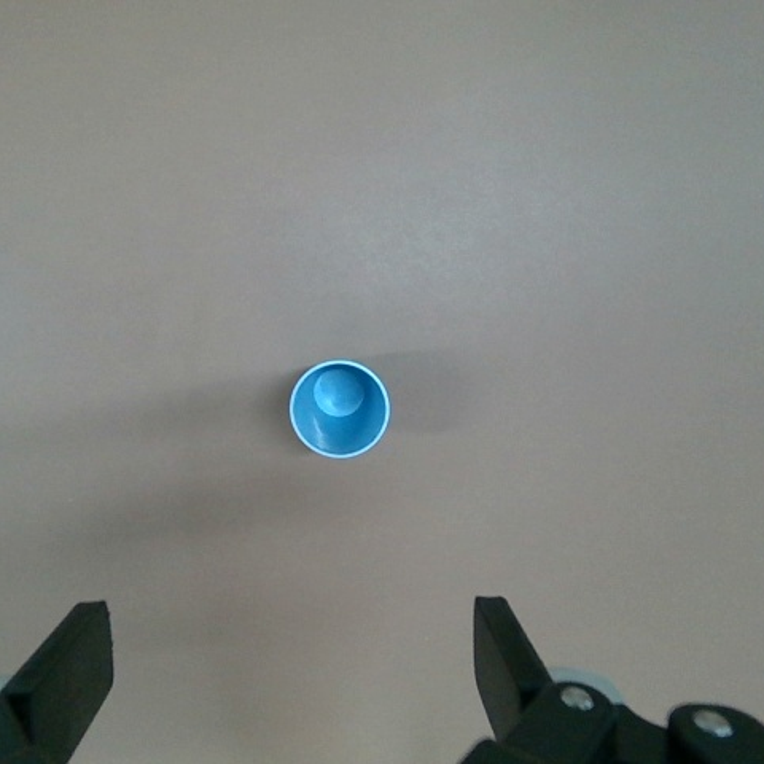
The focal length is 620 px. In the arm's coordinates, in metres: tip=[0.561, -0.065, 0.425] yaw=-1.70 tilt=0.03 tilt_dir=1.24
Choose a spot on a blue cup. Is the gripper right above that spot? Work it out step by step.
Blue cup: at (338, 398)
Spot straight below the gripper: (332, 398)
Offset right in the image ≈ 0.005 m
Offset up in the image ≈ 0.000 m
Image right, in the arm's axes = (cos(yaw), sin(yaw)) = (cos(-1.70), sin(-1.70)) = (-0.129, -0.992)
Image up, in the arm's axes = (-sin(yaw), cos(yaw)) = (0.992, -0.129)
Move = offset right · image right + offset up · image up = 0.005 · (-0.129, -0.992) + 0.000 · (0.992, -0.129) = (-0.001, -0.005) m
Target = tip + move = (0.561, -0.065) + (-0.001, -0.005) = (0.560, -0.070) m
Distance to move = √((-0.001)² + (-0.005)²) = 0.005 m
Lined up (within 0.02 m)? 0.005 < 0.02, so yes
